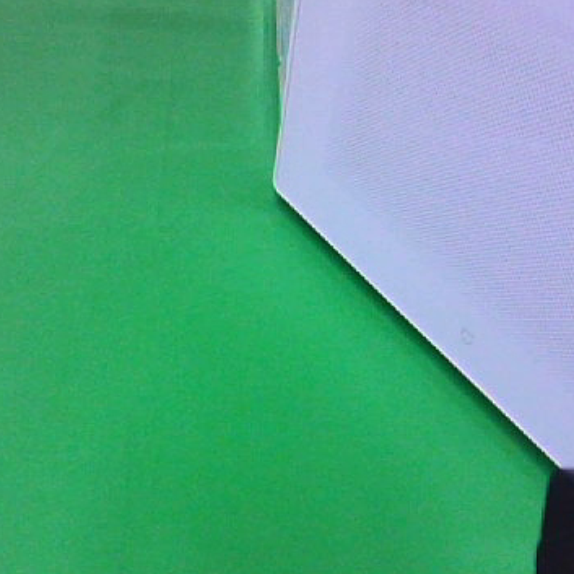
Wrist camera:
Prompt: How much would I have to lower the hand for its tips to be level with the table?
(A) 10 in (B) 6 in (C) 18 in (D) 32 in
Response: (A)

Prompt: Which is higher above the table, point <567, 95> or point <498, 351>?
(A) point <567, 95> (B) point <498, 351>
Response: (A)

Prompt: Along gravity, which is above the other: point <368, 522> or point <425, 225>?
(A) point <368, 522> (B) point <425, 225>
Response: (B)

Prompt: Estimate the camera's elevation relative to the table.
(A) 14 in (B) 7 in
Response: (A)

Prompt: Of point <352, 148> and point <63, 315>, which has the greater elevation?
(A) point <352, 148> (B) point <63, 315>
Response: (A)

